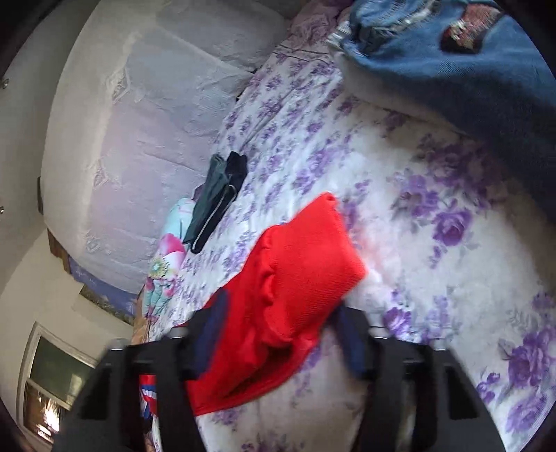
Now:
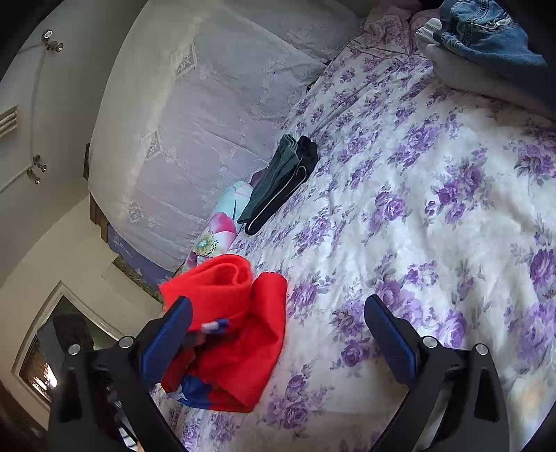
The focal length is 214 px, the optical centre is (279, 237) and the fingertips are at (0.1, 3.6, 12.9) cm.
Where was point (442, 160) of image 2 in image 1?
[329, 190]
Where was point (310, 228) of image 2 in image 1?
[234, 253]
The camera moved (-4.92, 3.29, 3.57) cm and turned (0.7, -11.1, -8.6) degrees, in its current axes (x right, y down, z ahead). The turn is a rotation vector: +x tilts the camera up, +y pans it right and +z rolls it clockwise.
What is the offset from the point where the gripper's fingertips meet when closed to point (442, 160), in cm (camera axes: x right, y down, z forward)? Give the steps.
Same point in image 1: (329, 190)
Lens distortion: too large to triangulate
Depth by eye ≈ 12.3 cm
Right of the camera ≈ 12.7 cm
Down from the camera ≈ -6.0 cm
From the fingertips = (right, down, depth) - fingertips = (12.7, -6.0, 12.3) - (0.1, 3.6, 12.9) = (12.6, -9.6, -0.6) cm
Between the fingers? no
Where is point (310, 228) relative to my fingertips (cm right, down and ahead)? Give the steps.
Same point in image 1: (234, 253)
Lens distortion: small
Without the rotation = (234, 253) rotated by (-0.7, 11.1, 8.6) degrees = (274, 252)
Shift in x = 274 - 310 = -36 px
Pixels from centre = 274 - 279 = -5 px
Depth = (focal length · move right - pixels from centre · move ahead) / shift = (214 · (-4.92) - (-5) · 3.57) / (-36) = (-1052.88 - (-17.85)) / (-36) = -1035.03 / (-36) = 28.8 cm
Right of the camera = (x - centre x) · depth / focal length = (310 - 279) · 28.8 / 214 = 4.2 cm
Down from the camera = (y - centre y) · depth / focal length = (228 - 237) · 28.8 / 214 = -1.2 cm
From the fingertips = (right, down, depth) - fingertips = (4.2, -1.2, 28.8) - (0.1, 3.6, 12.9) = (4.1, -4.8, 15.9) cm
Between the fingers? no
